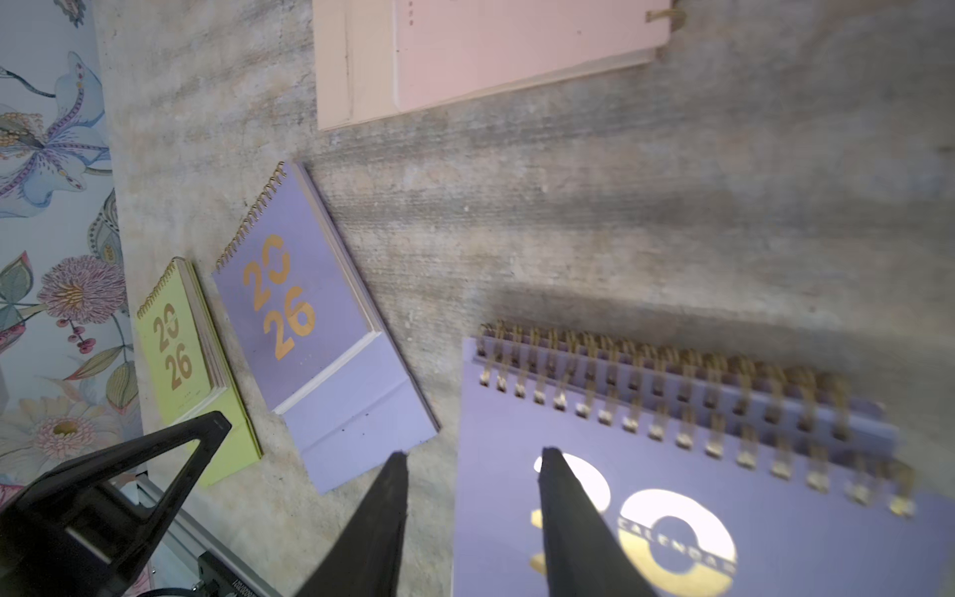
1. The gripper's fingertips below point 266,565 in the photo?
no
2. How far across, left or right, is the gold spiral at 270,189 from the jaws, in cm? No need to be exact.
15 centimetres to the left
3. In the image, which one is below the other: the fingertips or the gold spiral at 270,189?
the fingertips
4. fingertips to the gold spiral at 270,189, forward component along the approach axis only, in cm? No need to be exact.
~20 centimetres
